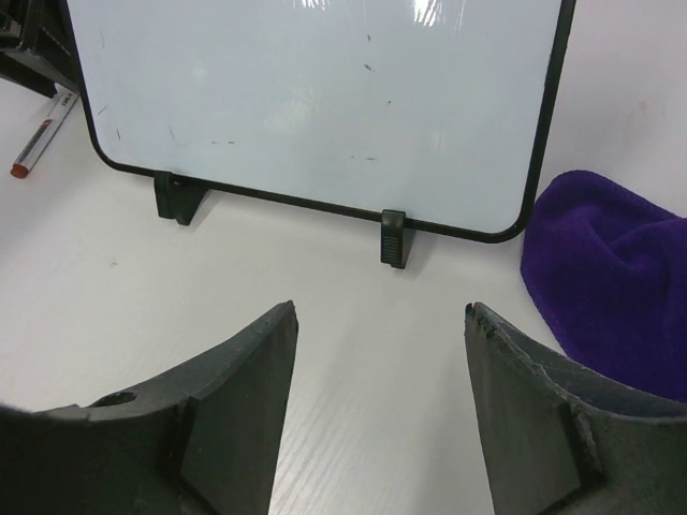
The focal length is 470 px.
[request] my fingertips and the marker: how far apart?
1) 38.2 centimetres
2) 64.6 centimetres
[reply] 1) 38.2 centimetres
